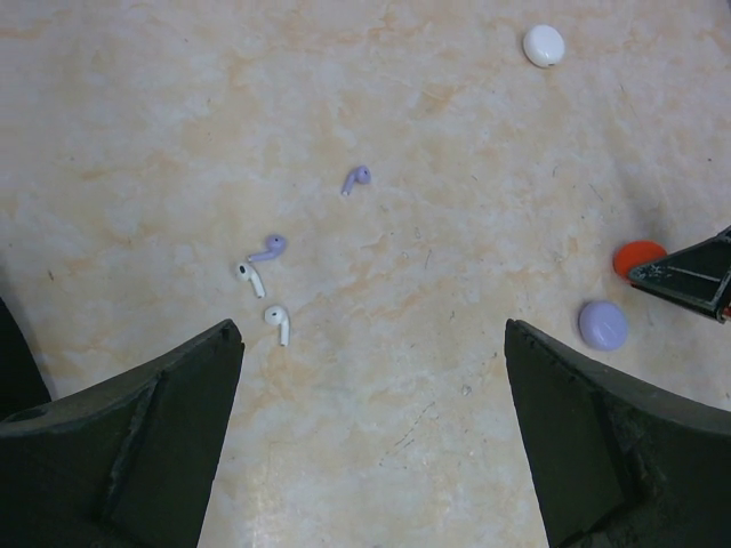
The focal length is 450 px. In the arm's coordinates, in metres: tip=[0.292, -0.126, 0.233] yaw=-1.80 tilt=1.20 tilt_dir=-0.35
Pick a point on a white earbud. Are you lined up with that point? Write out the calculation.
White earbud: pixel (275, 314)
Spot straight below the gripper: (298, 380)
Error right in the picture ~ -0.020 m
Error up in the picture ~ 0.050 m
Picture right, in the arm's axes = (cos(yaw), sin(yaw)) = (cos(-1.80), sin(-1.80)) = (-0.227, -0.974)
Picture up, in the arm's axes = (-sin(yaw), cos(yaw)) = (0.974, -0.227)
Move = error right * picture right + error up * picture up = -0.020 * (-0.227, -0.974) + 0.050 * (0.974, -0.227) = (0.053, 0.008) m
New position = tip + move = (0.292, -0.126) + (0.053, 0.008) = (0.345, -0.118) m
Length of the move = sqrt(0.053**2 + 0.008**2) = 0.054 m
Lined up (within 0.02 m)? 0.054 >= 0.02, so no
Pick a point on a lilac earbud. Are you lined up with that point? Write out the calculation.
Lilac earbud: pixel (275, 242)
Spot straight below the gripper: (298, 380)
Error right in the picture ~ -0.024 m
Error up in the picture ~ 0.107 m
Picture right, in the arm's axes = (cos(yaw), sin(yaw)) = (cos(-1.80), sin(-1.80)) = (-0.227, -0.974)
Picture up, in the arm's axes = (-sin(yaw), cos(yaw)) = (0.974, -0.227)
Move = error right * picture right + error up * picture up = -0.024 * (-0.227, -0.974) + 0.107 * (0.974, -0.227) = (0.110, -0.001) m
New position = tip + move = (0.292, -0.126) + (0.110, -0.001) = (0.402, -0.127) m
Length of the move = sqrt(0.110**2 + (-0.001)**2) = 0.110 m
Lined up (within 0.02 m)? 0.110 >= 0.02, so no
